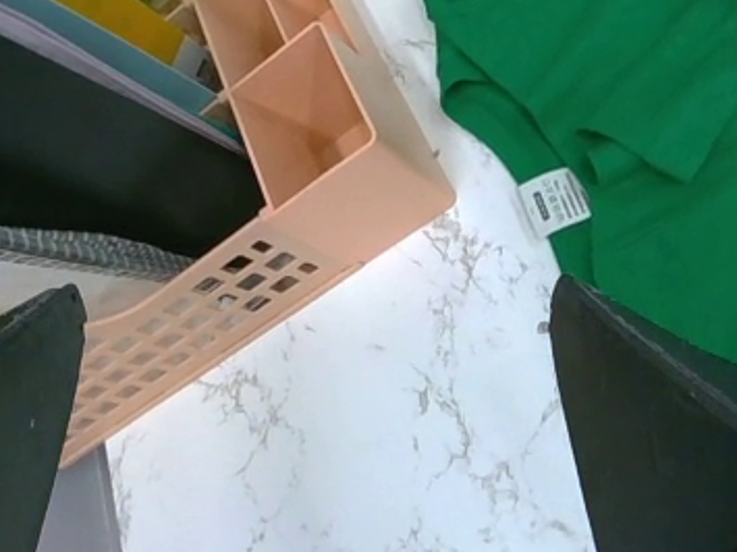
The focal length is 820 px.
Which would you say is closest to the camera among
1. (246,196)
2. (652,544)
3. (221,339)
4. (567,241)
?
(652,544)

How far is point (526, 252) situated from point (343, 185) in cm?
9.9

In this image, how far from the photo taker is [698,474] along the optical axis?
0.312 feet

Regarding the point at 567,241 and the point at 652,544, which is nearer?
the point at 652,544

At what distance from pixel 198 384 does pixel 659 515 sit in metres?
0.416

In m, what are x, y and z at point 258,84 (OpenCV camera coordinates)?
(-0.058, -0.101, 0.419)

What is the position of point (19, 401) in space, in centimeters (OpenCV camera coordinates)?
(-5.0, 1.8, 11.6)

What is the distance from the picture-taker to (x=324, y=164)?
476mm

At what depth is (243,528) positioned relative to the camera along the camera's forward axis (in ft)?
1.494

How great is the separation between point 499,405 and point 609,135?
13.9 centimetres

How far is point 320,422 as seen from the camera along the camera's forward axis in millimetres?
447

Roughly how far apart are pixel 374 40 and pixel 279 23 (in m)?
0.072

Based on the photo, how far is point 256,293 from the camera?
1.451 feet

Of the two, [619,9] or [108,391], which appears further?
[108,391]

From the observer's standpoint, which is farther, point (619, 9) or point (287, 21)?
point (287, 21)

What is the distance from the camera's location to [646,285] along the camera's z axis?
1.225ft

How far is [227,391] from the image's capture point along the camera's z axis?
0.485 meters

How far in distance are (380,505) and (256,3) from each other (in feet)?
0.945

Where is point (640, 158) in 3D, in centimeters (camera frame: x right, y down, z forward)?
(12.8, -5.5, 38.6)

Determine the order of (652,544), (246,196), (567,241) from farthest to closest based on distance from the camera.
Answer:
(246,196)
(567,241)
(652,544)

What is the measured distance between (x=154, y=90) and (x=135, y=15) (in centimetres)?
5.3

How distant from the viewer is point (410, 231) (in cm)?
44.5

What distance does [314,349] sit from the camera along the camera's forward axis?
1.512 feet
